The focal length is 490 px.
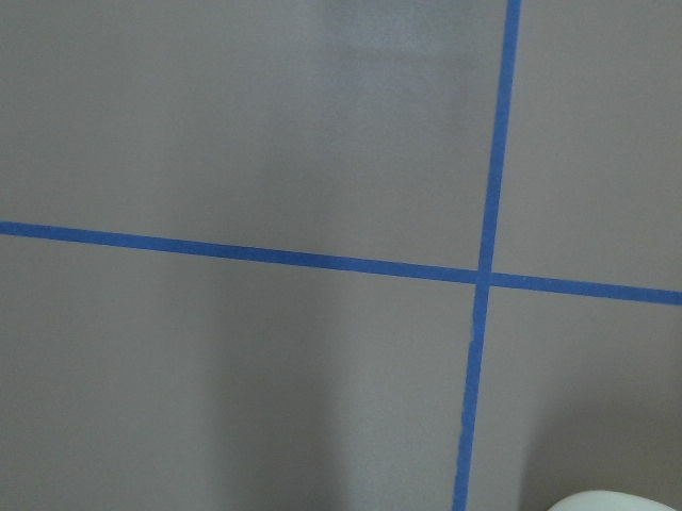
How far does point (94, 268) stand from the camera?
14.52 inches

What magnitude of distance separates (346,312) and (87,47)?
0.917 feet

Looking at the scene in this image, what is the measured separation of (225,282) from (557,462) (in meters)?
0.27

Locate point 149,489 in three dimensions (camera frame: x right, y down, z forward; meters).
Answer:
(-0.143, 0.175, 0.365)

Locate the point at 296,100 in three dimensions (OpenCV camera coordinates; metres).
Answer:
(-0.034, -0.114, 0.365)

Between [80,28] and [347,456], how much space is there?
0.38 m

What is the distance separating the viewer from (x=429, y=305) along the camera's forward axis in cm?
35.9

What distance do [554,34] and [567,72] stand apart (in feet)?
0.10

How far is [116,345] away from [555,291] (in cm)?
32.5

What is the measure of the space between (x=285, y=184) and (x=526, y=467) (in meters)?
0.27

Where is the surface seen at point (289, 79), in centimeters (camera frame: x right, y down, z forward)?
(-3.9, -13.0, 36.5)

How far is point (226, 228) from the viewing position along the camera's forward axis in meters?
0.37

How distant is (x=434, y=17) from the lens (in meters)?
0.36

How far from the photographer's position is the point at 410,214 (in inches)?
14.20

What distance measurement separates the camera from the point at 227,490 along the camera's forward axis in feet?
1.19

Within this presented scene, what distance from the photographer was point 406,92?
0.36m

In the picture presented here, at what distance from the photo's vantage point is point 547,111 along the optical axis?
358 millimetres

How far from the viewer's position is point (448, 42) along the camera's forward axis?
1.185ft
